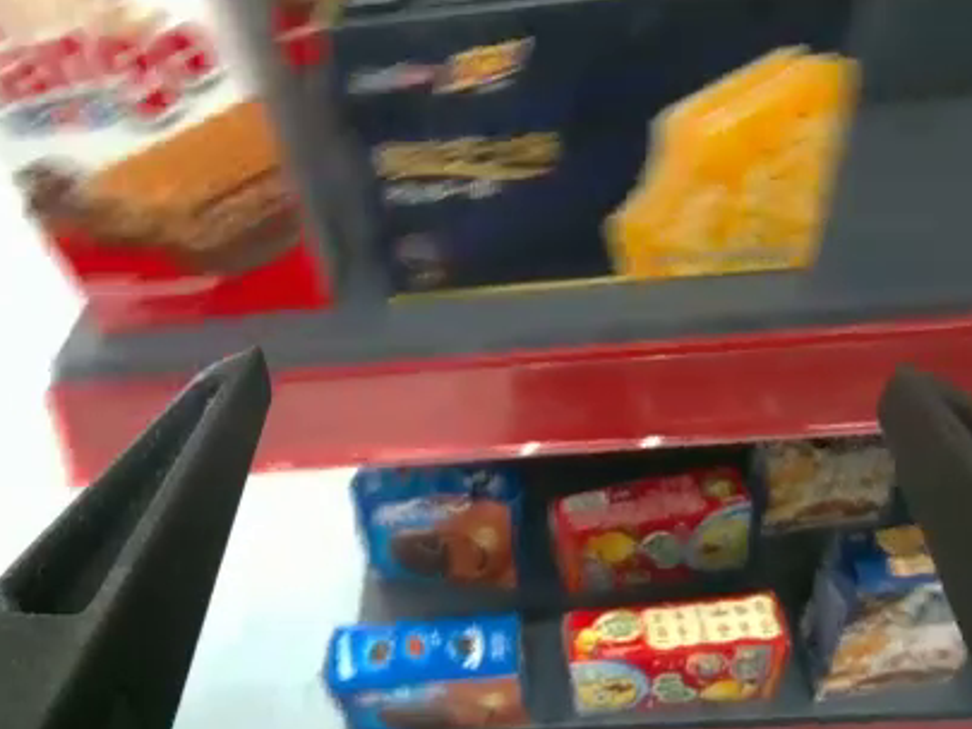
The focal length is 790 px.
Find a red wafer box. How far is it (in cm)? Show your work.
Position in the image: (658, 655)
Edges: (569, 664), (789, 643)
Apparent size = √((789 − 569)² + (664 − 643)²) = 221 px
Actual size ≈ 15.7 cm
Distance from the camera = focal length × actual size ÷ apparent size = 790 × 15.7 ÷ 221 = 56.1 cm
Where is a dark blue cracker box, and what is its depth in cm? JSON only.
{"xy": [502, 85], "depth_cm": 23.3}
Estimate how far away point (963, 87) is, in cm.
37.1
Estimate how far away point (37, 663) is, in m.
0.072
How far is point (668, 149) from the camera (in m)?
0.249
